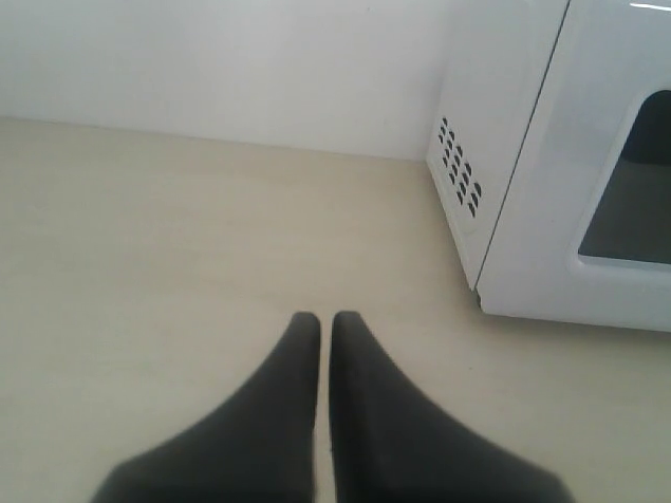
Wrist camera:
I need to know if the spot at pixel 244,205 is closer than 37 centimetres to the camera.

No

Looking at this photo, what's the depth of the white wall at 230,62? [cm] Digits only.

58.0

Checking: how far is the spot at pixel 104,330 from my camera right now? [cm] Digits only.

37.4

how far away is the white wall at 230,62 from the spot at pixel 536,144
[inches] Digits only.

14.8

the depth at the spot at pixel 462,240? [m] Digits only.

0.465

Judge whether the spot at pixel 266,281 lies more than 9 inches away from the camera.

Yes

